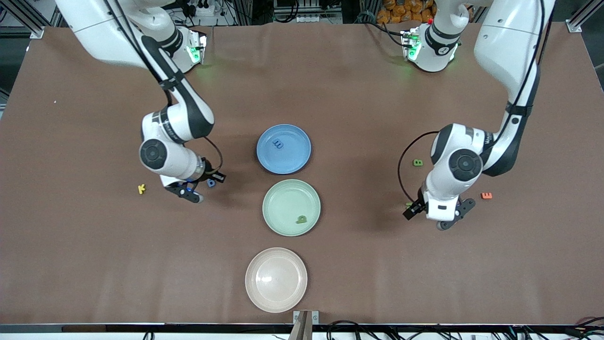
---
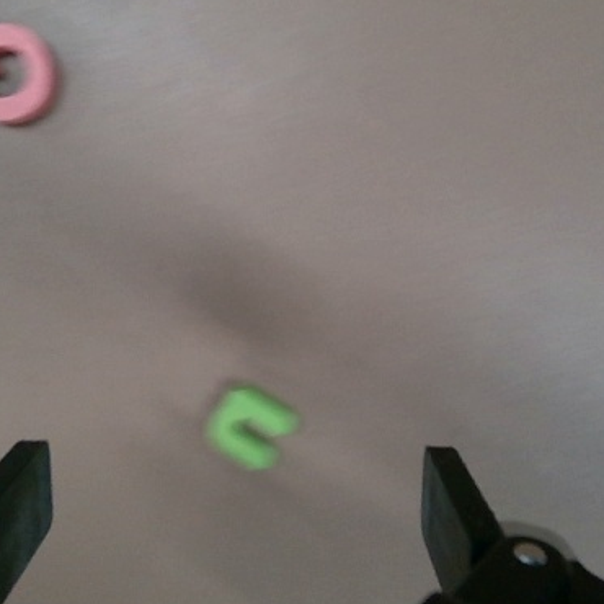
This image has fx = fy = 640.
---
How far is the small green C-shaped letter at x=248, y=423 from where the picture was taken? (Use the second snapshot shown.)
About 22.9 cm
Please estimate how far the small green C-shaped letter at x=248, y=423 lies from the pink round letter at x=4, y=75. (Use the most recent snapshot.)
About 15.1 cm
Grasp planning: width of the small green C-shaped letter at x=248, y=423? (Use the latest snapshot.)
About 2.4 cm
